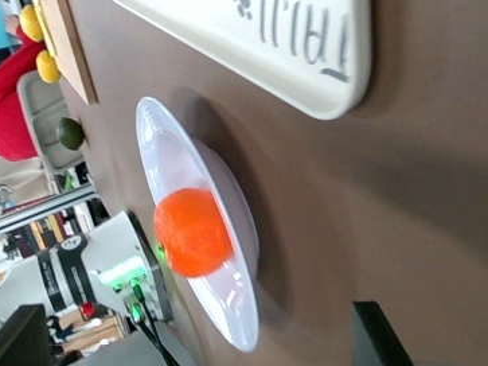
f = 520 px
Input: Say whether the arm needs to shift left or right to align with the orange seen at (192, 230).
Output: Left
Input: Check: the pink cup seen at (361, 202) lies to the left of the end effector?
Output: No pink cup visible
